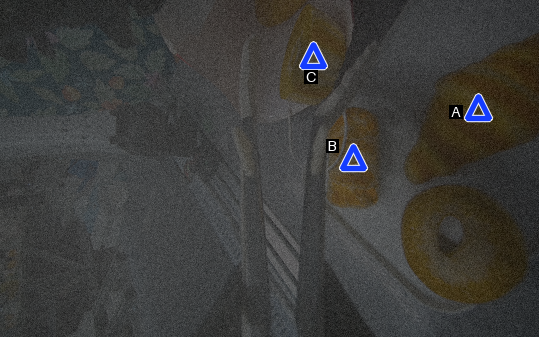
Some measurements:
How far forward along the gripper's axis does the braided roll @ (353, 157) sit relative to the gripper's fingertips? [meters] 0.130 meters.
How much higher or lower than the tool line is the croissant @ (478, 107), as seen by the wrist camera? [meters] 0.056 meters up.
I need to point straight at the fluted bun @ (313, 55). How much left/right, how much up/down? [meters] 0.032 meters right; 0.092 meters up.
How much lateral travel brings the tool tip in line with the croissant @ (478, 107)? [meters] 0.166 meters right.
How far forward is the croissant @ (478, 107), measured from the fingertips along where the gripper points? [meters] 0.097 meters.
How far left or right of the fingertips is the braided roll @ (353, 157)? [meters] 0.083 meters right.
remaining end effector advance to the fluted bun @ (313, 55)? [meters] 0.139 meters.
